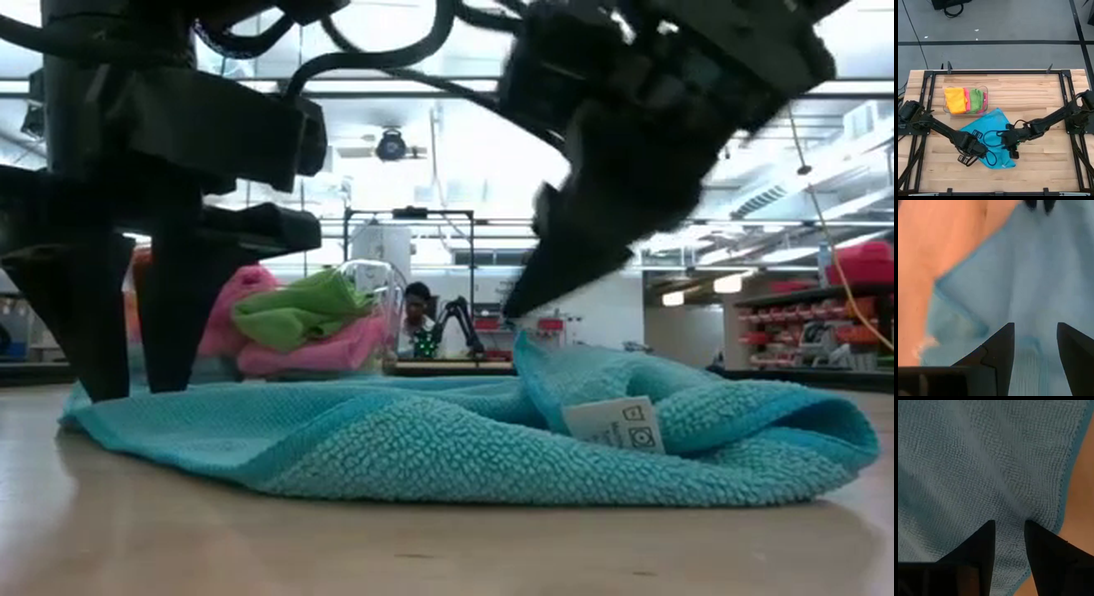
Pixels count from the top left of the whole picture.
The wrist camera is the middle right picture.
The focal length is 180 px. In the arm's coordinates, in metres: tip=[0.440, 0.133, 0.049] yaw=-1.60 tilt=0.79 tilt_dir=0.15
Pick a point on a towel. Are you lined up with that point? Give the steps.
Towel: pixel (1028, 355)
Going straight down, the gripper lands at: (1045, 344)
Error right in the image ~ -0.016 m
Error up in the image ~ -0.008 m
Image right, in the arm's axes = (cos(yaw), sin(yaw)) = (cos(-1.60), sin(-1.60)) = (-0.029, -1.000)
Image up, in the arm's axes = (-sin(yaw), cos(yaw)) = (1.000, -0.029)
Move = error right * image right + error up * image up = -0.016 * (-0.029, -1.000) + (-0.008) * (1.000, -0.029) = (-0.008, 0.016) m
Target = tip + move = (0.440, 0.133) + (-0.008, 0.016) = (0.432, 0.149) m
Length of the move = sqrt((-0.008)**2 + 0.016**2) = 0.018 m
Lined up (within 0.02 m)? 0.018 < 0.02, so yes
